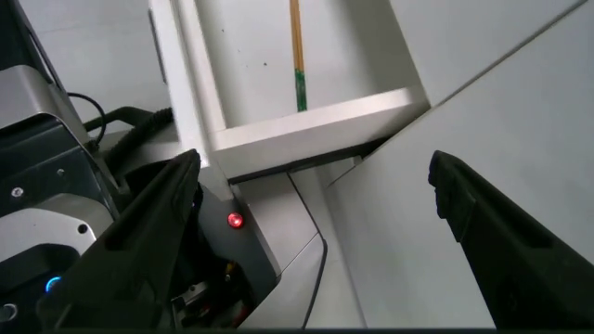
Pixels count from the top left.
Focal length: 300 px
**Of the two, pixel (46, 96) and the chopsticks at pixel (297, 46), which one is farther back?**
Looks like the chopsticks at pixel (297, 46).

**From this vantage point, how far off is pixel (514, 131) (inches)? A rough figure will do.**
Approximately 7 in.

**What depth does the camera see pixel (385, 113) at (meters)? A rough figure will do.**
Roughly 0.31 m from the viewpoint.

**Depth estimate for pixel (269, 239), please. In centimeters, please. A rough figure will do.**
It's about 51 cm away.

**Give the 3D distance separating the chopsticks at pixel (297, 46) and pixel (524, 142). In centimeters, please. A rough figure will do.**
About 35 cm apart.

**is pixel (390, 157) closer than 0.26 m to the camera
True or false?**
false

